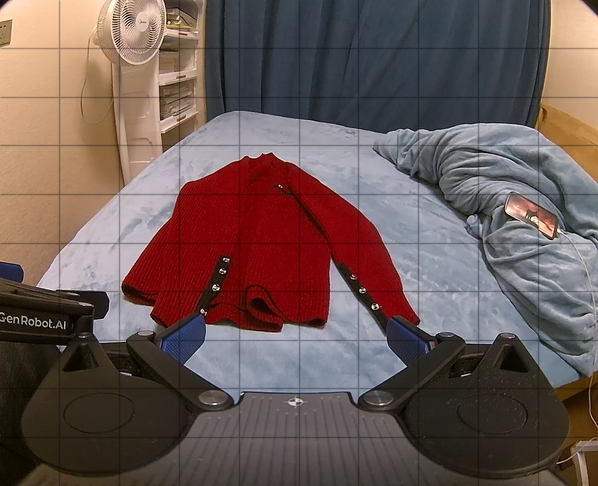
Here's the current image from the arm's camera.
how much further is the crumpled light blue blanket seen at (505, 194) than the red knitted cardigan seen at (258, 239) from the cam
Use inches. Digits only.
3.2
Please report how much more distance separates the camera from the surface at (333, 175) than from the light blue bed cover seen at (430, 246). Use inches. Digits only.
9.8
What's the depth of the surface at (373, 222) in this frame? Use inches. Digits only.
26.5
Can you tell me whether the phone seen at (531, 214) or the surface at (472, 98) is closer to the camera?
phone seen at (531, 214)
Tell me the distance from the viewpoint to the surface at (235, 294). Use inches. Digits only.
16.4
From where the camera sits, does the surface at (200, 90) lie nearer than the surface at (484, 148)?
no
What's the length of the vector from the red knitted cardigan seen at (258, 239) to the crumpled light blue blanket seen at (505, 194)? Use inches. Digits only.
24.6
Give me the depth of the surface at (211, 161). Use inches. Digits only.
33.7
